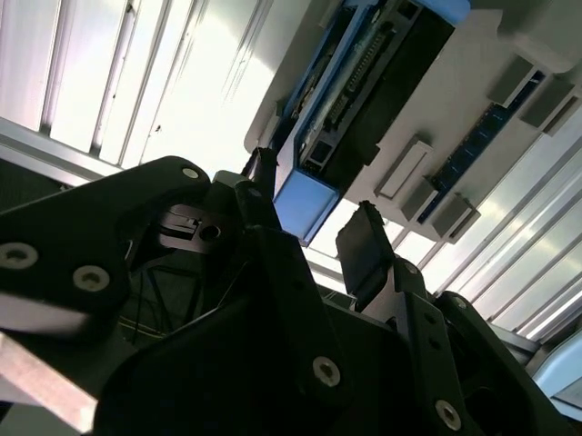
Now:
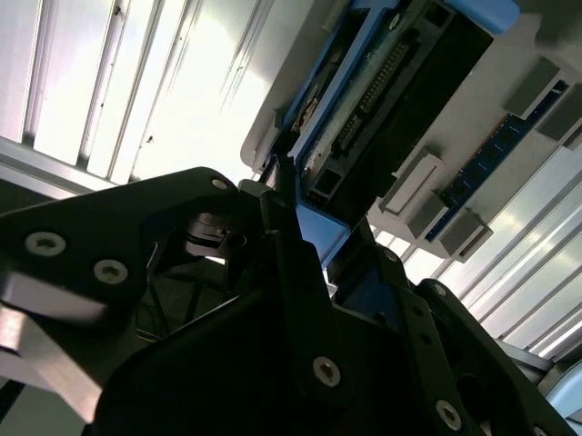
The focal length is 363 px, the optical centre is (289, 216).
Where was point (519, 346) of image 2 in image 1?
[507, 328]
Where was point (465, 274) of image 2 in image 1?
[456, 256]
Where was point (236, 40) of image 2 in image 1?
[239, 37]
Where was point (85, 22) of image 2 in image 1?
[100, 18]
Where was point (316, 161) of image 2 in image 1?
[312, 135]
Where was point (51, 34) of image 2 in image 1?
[68, 29]
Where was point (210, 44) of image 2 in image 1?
[215, 38]
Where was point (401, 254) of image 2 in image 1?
[395, 238]
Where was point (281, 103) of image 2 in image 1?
[282, 94]
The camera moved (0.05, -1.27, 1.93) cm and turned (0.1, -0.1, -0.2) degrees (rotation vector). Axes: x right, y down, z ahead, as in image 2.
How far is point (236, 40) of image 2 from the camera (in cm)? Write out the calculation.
Same point in image 1: (239, 37)
Lens distortion: small
Without the rotation = (239, 37) rotated by (-0.1, 0.1, 0.2) degrees = (240, 38)
Parallax in x = 240 - 236 = 4 px, too small to triangulate
Depth by eye ≈ 23.7 cm
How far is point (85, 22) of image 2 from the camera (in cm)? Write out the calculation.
Same point in image 1: (100, 18)
Lens distortion: small
Without the rotation = (100, 18) rotated by (-0.1, 0.1, 0.2) degrees = (102, 18)
Parallax in x = 102 - 85 = 17 px
Pixels from centre = 102 - 289 = -187 px
Depth = (focal length · move right - pixels from centre · move ahead) / parallax = (363 · 0.05 - (-187) · 1.93) / 17 = (18.15 - (-360.91)) / 17 = 379.06 / 17 = 22.3 cm
